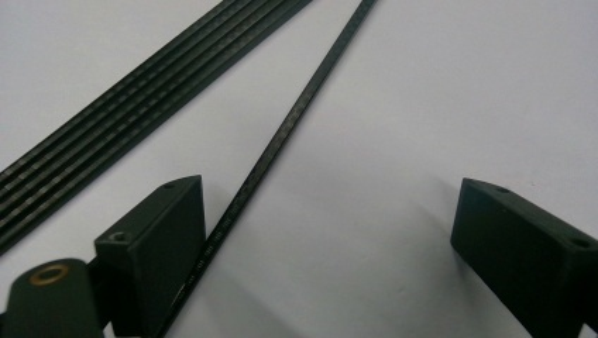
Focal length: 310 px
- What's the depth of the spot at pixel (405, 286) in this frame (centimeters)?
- 9.6 cm
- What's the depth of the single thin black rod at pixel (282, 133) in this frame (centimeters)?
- 11.8 cm
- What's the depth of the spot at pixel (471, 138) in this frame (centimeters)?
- 11.8 cm
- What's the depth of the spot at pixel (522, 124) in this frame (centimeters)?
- 12.1 cm
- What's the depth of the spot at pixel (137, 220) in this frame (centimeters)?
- 6.4 cm
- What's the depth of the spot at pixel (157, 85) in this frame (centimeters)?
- 12.2 cm
